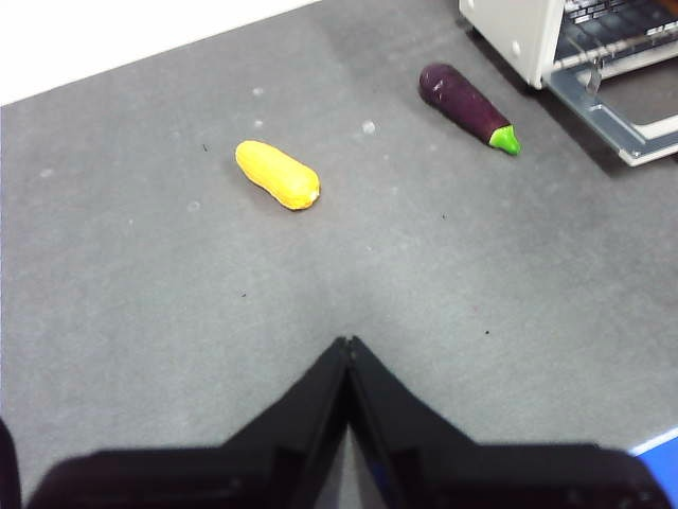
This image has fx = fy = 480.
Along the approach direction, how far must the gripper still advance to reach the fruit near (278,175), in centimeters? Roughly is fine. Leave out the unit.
41
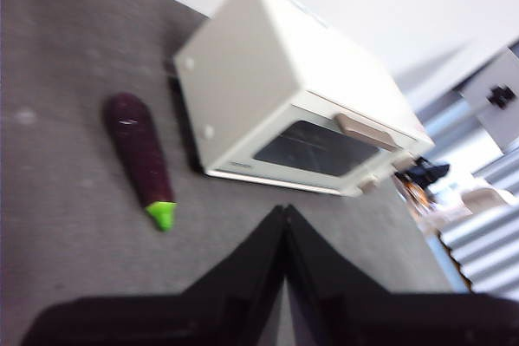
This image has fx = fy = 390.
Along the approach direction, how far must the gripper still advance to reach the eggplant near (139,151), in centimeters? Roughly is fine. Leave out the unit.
29
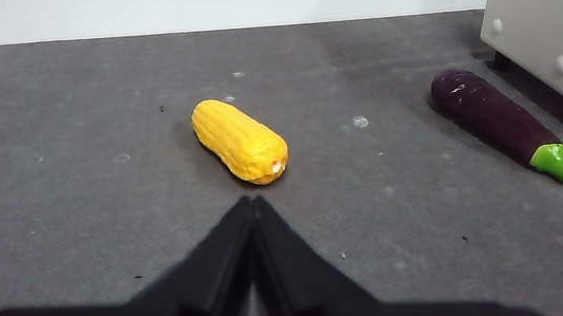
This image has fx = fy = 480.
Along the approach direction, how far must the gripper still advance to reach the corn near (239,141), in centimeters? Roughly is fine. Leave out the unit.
25
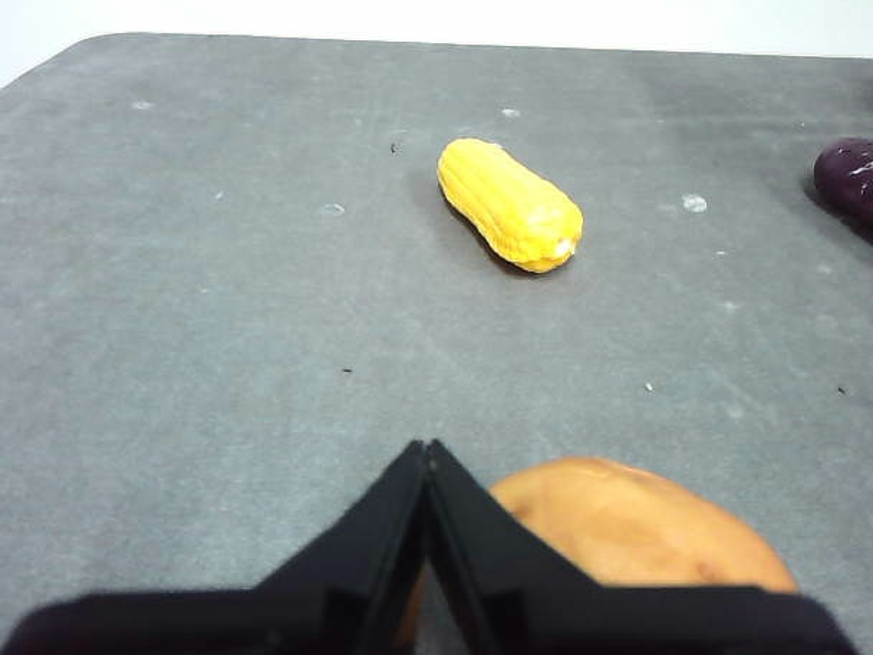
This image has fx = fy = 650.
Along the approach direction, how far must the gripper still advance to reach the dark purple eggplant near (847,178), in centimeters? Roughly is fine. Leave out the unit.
30
